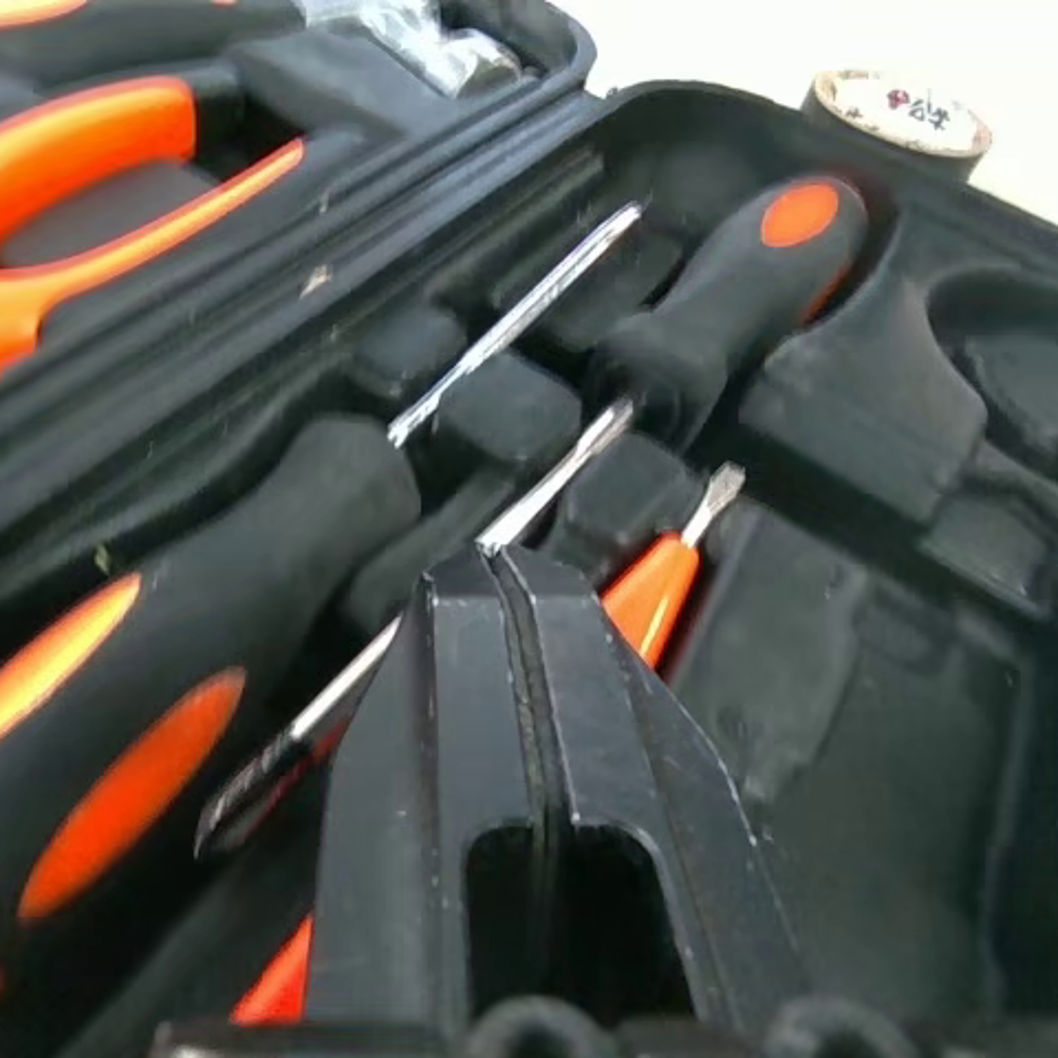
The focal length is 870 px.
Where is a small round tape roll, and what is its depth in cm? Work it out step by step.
Position in the image: (900, 113)
Endpoints: (816, 76), (987, 147)
Size in pixels = sqrt((987 - 816)^2 + (147 - 76)^2) = 185 px
Real size ≈ 4.3 cm
Depth = focal length * real size / size in pixels = 870 * 4.3 / 185 = 20.2 cm
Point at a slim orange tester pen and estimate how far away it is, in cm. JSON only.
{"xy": [653, 591], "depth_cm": 11.4}
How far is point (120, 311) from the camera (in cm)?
11.8
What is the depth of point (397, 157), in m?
0.154
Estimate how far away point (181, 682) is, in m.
0.091
